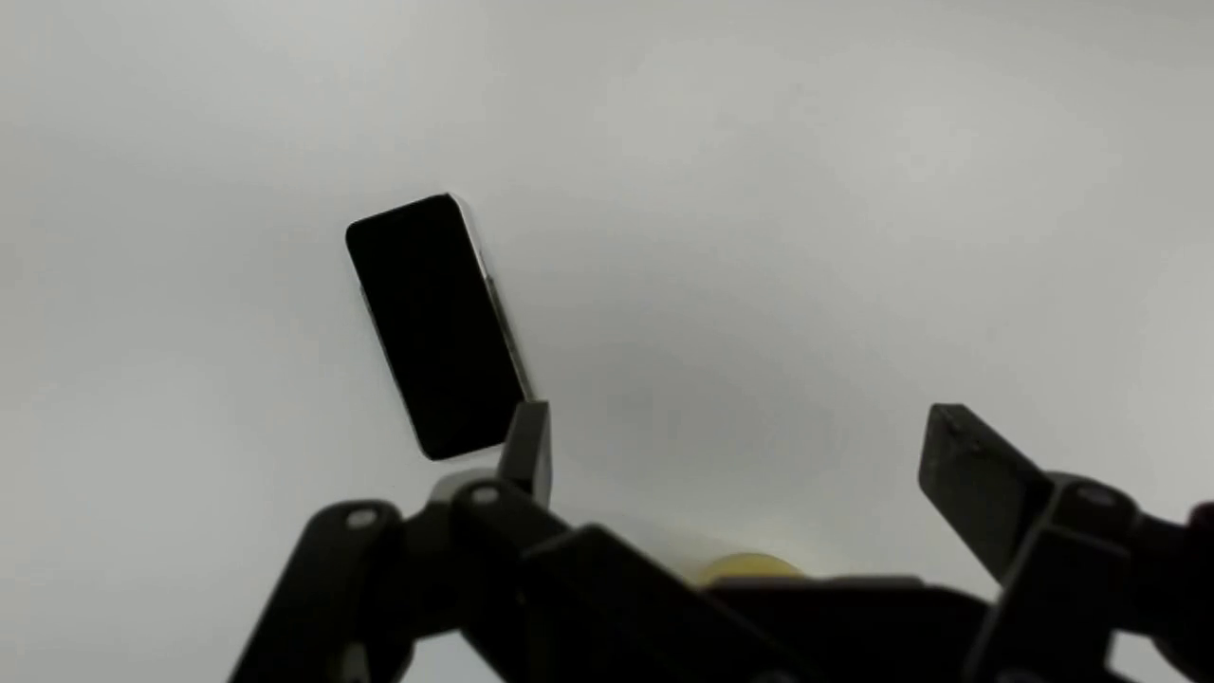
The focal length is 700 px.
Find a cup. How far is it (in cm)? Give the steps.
Position in the image: (748, 566)
Opposite edges: (700, 571), (791, 564)
Size in pixels = sqrt((791 - 700)^2 + (571 - 564)^2) = 91 px
Actual size: about 5.3 cm
Depth = focal length * actual size / size in pixels = 700 * 5.3 / 91 = 40.8 cm
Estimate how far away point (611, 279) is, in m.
0.394
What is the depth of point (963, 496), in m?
0.143
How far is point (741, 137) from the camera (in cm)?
37.4
